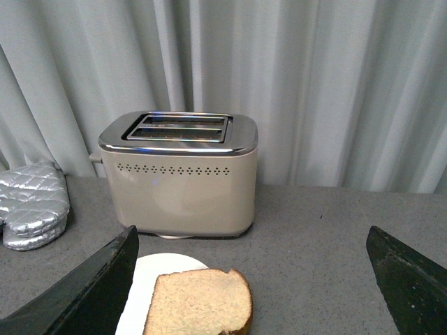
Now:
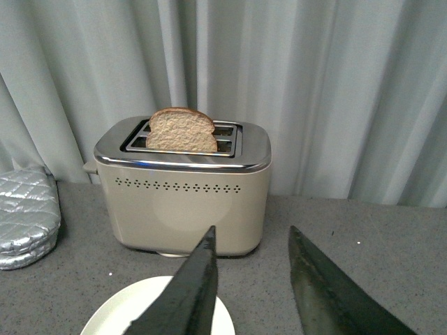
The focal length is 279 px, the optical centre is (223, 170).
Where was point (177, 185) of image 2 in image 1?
[172, 168]
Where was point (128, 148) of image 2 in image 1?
[128, 137]
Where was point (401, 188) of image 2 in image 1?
[388, 175]
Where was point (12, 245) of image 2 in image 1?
[26, 227]
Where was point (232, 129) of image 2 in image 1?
[223, 120]
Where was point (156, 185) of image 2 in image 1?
[153, 169]
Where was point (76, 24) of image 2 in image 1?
[82, 29]
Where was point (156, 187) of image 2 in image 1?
[153, 171]
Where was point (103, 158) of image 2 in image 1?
[107, 146]
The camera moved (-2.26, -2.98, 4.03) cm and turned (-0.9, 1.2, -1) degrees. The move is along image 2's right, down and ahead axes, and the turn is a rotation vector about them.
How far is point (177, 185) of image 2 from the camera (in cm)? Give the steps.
Same point in image 1: (172, 168)
Lens distortion: small
With the camera's turn undone = (172, 168) rotated by (0.9, -1.2, 1) degrees = (166, 163)
Parallax in y = 163 − 185 = -22 px
Pixels from centre = 163 − 170 = -7 px
Depth = (focal length × move down − pixels from centre × move ahead) / parallax = (279 × (-2.98) − (-7) × 4.03) / (-22) = (-831.42 − (-28.21)) / (-22) = -803.21 / (-22) = 36.5 cm
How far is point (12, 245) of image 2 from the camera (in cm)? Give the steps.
Same point in image 1: (26, 227)
Lens distortion: small
With the camera's turn undone = (26, 227) rotated by (0.9, -1.2, 1) degrees = (17, 220)
Parallax in y = 220 − 245 = -25 px
Pixels from centre = 220 − 170 = 50 px
Depth = (focal length × move down − pixels from centre × move ahead) / parallax = (279 × (-2.98) − 50 × 4.03) / (-25) = (-831.42 − 201.5) / (-25) = -1032.92 / (-25) = 41.3 cm
